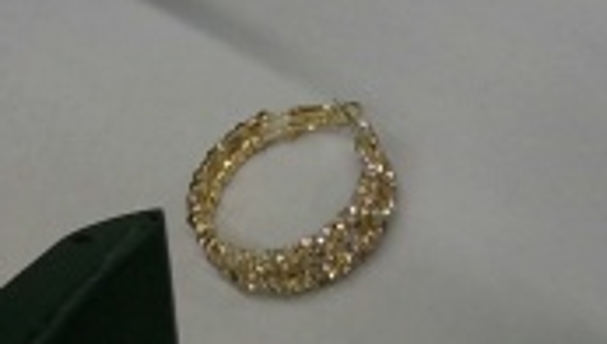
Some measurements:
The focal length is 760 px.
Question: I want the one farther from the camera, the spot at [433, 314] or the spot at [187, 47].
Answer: The spot at [187, 47].

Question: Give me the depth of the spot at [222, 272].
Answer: 162 millimeters.

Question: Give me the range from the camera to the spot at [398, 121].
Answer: 174 millimeters.

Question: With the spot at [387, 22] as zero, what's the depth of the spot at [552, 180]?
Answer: -39 millimeters.

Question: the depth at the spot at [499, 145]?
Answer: 163 millimeters.

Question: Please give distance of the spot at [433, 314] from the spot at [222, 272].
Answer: 45 millimeters.

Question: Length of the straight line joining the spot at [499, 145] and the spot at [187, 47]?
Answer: 88 millimeters.

